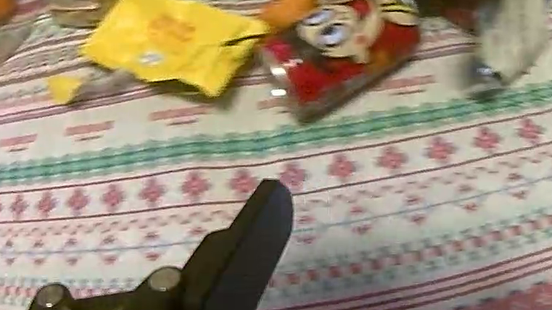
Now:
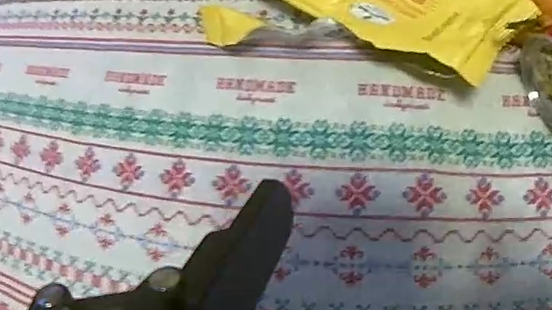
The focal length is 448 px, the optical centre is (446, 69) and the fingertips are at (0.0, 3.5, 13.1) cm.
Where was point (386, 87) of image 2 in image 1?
[169, 111]
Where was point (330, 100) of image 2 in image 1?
[134, 128]
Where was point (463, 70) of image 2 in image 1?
[207, 86]
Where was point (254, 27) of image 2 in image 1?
[79, 85]
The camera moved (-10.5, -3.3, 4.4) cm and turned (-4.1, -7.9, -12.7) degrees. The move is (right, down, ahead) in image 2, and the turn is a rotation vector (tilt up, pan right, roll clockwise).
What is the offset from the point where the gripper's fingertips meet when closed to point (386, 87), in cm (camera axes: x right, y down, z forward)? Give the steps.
In image 1: (169, 111)
Lens distortion: too large to triangulate
Estimated depth: about 20.6 cm
Right of the camera = (x - centre x) * depth / focal length = (386 - 446) * 20.6 / 448 = -2.8 cm
Down from the camera = (y - centre y) * depth / focal length = (87 - 69) * 20.6 / 448 = 0.8 cm
From the fingertips = (right, down, depth) - fingertips = (-2.8, 0.8, 20.6) - (0.0, 3.5, 13.1) = (-2.8, -2.7, 7.5) cm
Would the fingertips close on that exact spot? no
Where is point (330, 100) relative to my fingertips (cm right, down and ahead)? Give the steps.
In image 1: (134, 128)
Lens distortion: too large to triangulate
Estimated depth: about 19.9 cm
Right of the camera = (x - centre x) * depth / focal length = (330 - 446) * 19.9 / 448 = -5.2 cm
Down from the camera = (y - centre y) * depth / focal length = (100 - 69) * 19.9 / 448 = 1.4 cm
From the fingertips = (right, down, depth) - fingertips = (-5.2, 1.4, 19.9) - (0.0, 3.5, 13.1) = (-5.2, -2.1, 6.8) cm
Would the fingertips close on that exact spot? no
